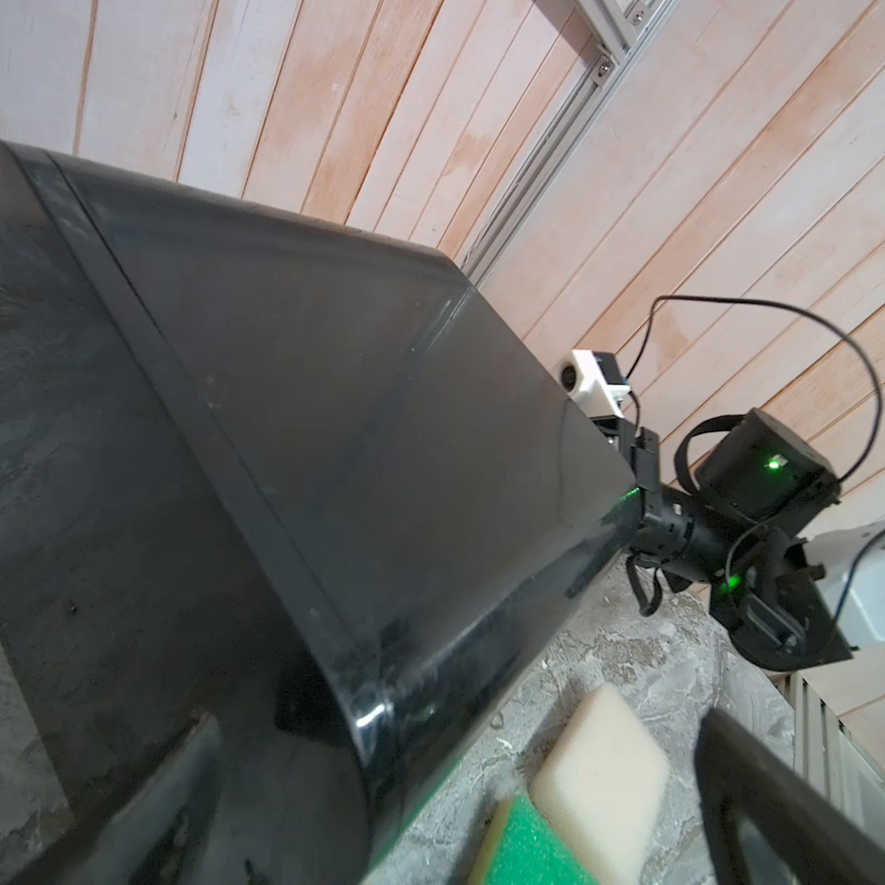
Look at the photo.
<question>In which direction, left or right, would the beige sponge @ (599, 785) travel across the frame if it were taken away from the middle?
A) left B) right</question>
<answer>B</answer>
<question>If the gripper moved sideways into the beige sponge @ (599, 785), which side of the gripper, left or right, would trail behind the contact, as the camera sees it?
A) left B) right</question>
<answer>A</answer>
